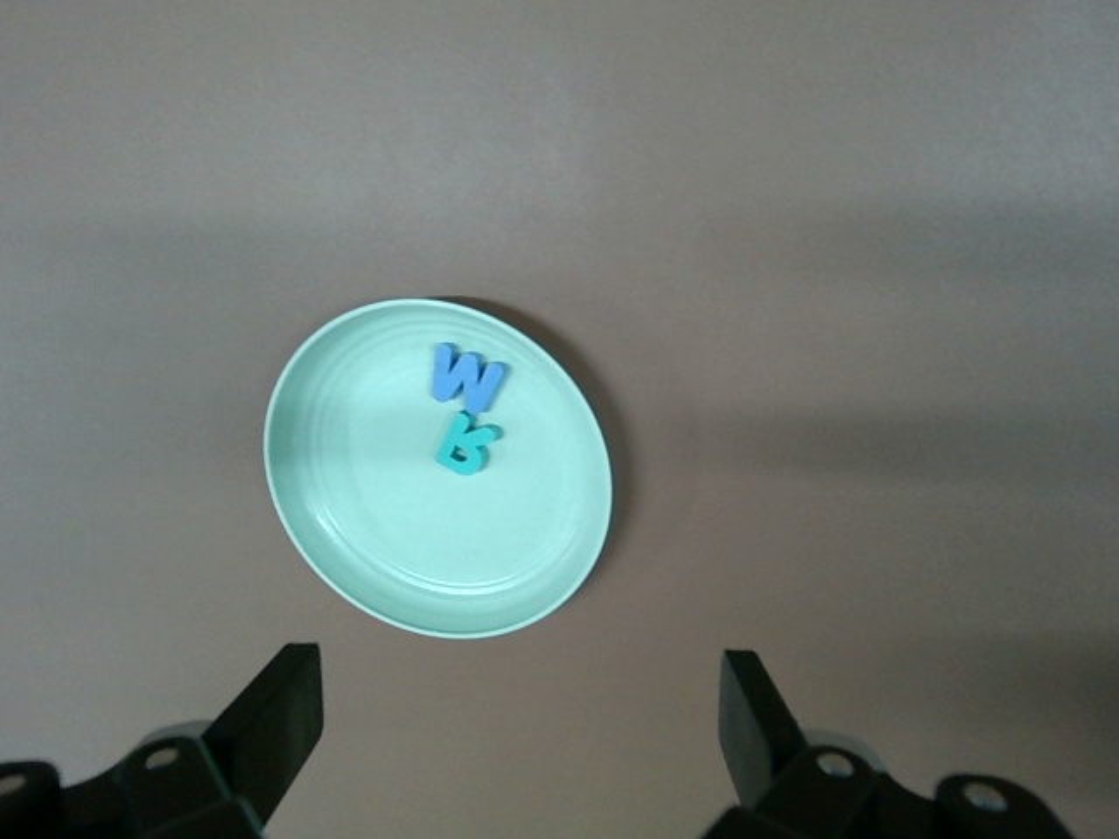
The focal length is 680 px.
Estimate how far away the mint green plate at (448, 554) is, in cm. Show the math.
Physical size ≈ 19.8 cm
Opposite edges: (308, 339), (568, 599)
Size in the image = √((568 - 308)² + (599 - 339)²) = 368 px
Depth = focal length × physical size / size in the image = 680 × 19.8 / 368 = 36.6 cm
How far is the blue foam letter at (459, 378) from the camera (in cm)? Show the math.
Physical size ≈ 3.5 cm
Opposite edges: (434, 369), (494, 391)
Size in the image = √((494 - 434)² + (391 - 369)²) = 64 px
Depth = focal length × physical size / size in the image = 680 × 3.5 / 64 = 37.2 cm
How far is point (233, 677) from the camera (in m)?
0.48
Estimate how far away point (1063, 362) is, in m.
0.32
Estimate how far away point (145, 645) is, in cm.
48.6
